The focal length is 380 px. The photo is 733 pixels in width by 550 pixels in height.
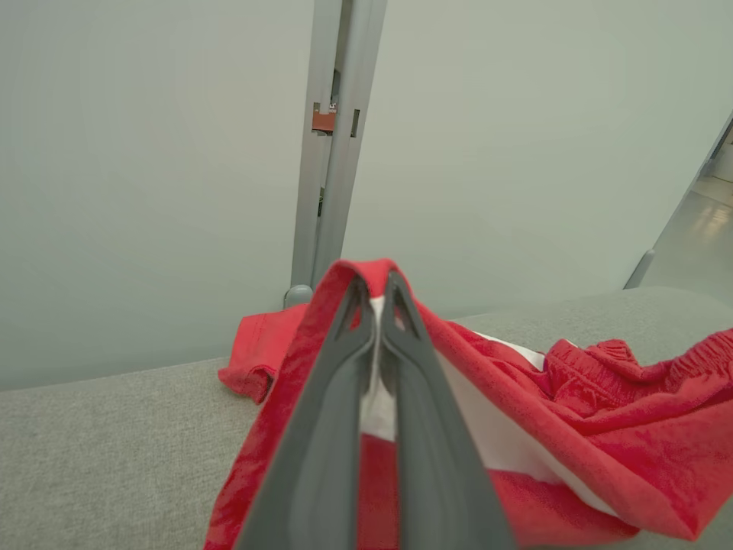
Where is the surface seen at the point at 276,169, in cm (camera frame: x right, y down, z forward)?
(-11.0, -13.2, 45.3)

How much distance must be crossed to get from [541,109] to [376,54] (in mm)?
305

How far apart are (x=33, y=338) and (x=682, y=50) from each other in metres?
1.13

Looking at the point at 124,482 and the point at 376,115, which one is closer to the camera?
the point at 124,482

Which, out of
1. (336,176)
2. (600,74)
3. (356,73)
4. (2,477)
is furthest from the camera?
(600,74)

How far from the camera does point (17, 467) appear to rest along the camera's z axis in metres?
0.17

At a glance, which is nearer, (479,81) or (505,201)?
(479,81)

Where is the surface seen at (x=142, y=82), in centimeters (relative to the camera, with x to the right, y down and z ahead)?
(-22.3, -19.2, 35.4)

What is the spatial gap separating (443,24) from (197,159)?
0.34 meters

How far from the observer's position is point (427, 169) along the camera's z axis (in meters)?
0.55

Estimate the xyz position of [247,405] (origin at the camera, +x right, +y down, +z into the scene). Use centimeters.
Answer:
(-7.2, 7.8, 22.5)

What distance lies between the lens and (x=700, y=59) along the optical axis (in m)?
0.69

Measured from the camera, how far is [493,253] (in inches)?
27.72

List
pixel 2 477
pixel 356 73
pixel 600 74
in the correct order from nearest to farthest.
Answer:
pixel 2 477 < pixel 356 73 < pixel 600 74

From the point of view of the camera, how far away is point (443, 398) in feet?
0.22

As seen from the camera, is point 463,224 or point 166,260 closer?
point 166,260

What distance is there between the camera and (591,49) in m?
0.56

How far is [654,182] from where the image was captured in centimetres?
82.9

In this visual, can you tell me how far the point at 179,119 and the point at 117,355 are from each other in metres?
0.32

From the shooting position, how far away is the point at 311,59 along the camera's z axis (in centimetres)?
40.9

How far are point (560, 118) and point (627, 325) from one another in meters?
0.39

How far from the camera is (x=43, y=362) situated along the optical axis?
1.467 feet

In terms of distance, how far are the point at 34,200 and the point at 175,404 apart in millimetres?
309
